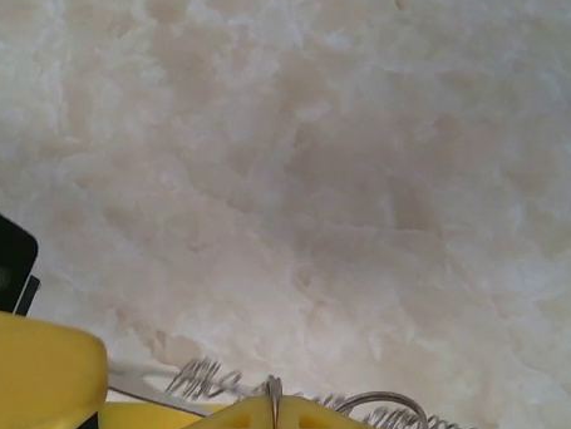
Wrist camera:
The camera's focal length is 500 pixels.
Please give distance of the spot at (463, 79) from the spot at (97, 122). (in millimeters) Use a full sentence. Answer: The spot at (463, 79) and the spot at (97, 122) sit about 284 millimeters from each other.
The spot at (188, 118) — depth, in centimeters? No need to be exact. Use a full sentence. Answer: The camera is separated from the spot at (188, 118) by 39 centimeters.
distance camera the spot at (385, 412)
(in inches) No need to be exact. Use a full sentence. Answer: The distance from the camera to the spot at (385, 412) is 13 inches.
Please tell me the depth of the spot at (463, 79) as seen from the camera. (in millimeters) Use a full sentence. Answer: The depth of the spot at (463, 79) is 357 millimeters.
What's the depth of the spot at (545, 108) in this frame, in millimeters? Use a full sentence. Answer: The distance from the camera to the spot at (545, 108) is 344 millimeters.
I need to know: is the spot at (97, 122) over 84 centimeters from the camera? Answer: no
